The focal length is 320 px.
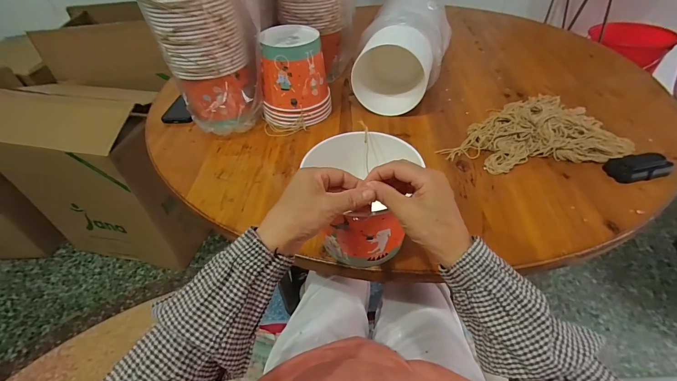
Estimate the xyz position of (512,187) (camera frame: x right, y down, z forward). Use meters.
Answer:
(0.309, -0.005, 0.576)

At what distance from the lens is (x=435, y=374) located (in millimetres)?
499

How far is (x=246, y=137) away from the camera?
735 mm

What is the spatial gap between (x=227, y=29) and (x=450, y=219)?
560 mm

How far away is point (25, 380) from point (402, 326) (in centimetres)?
130.8

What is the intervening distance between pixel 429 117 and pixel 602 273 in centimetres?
108.9

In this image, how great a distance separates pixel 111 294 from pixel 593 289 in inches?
74.19

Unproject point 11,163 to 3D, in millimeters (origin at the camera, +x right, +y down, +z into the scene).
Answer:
(-1095, -91, 1089)

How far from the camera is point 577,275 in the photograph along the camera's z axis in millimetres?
1271

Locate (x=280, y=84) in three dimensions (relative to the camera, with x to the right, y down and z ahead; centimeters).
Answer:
(-12.3, -22.5, 68.8)

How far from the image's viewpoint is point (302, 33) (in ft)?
2.279

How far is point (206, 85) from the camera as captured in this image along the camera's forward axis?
2.244 ft

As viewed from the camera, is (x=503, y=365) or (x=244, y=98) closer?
(x=503, y=365)

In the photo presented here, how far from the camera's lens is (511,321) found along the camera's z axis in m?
0.278

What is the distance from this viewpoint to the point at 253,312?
0.960ft

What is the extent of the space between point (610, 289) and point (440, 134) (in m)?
1.080

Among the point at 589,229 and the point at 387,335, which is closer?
the point at 589,229

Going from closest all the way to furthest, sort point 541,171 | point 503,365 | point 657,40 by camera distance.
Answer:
point 503,365 < point 541,171 < point 657,40

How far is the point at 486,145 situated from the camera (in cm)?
63.6

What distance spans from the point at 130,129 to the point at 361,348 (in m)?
0.945

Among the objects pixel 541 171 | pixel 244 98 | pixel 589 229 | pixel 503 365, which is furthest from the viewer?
pixel 244 98

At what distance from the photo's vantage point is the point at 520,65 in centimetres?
91.0

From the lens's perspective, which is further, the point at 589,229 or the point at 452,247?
the point at 589,229
